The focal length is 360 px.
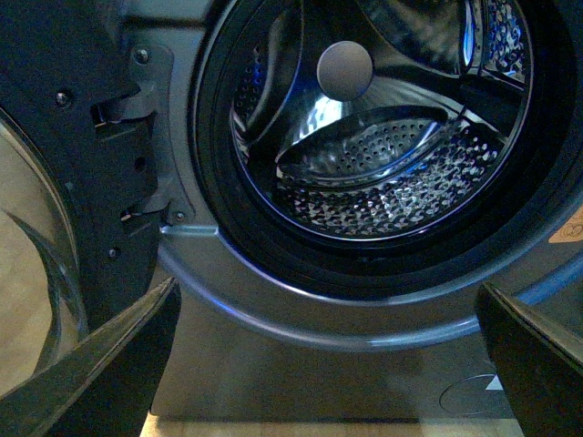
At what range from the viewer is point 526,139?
379 millimetres

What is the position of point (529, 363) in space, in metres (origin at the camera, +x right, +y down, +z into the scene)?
(0.052, 0.030, 0.078)

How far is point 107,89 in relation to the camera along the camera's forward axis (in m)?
0.247

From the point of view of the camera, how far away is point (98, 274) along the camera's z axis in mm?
280

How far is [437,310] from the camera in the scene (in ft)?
1.461

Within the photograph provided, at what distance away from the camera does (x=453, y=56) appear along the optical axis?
716mm

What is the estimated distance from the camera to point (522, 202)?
1.262ft

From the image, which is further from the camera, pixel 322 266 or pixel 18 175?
pixel 322 266

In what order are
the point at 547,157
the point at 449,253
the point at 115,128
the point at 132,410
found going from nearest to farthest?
the point at 132,410 → the point at 115,128 → the point at 547,157 → the point at 449,253

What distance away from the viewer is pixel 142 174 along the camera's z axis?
299mm

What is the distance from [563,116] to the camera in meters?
0.335

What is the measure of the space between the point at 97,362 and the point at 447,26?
80.6 centimetres

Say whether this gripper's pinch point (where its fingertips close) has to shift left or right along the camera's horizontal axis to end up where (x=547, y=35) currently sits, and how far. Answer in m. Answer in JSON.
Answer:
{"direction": "right", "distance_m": 0.213}

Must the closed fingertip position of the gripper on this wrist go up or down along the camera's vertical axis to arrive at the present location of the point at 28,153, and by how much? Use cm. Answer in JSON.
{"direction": "up", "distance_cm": 5.9}

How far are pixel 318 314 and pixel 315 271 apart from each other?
5.7 cm

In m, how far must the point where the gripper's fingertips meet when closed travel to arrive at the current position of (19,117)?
0.204

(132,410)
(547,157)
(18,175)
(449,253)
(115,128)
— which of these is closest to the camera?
(132,410)

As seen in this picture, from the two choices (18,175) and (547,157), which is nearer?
(18,175)

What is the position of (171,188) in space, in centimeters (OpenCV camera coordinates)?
(-11.3, -3.3, 34.3)

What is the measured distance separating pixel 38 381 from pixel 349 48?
0.725 metres

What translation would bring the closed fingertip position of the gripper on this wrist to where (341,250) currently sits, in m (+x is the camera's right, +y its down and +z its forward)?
(0.053, 0.016, 0.359)

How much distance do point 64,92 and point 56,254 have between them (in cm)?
10.2

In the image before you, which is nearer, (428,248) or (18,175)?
(18,175)

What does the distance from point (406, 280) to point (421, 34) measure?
50.9 centimetres

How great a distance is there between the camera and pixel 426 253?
0.446 meters

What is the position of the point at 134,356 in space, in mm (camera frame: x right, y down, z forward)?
(-32, 27, 74)

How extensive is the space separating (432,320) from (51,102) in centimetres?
44.4
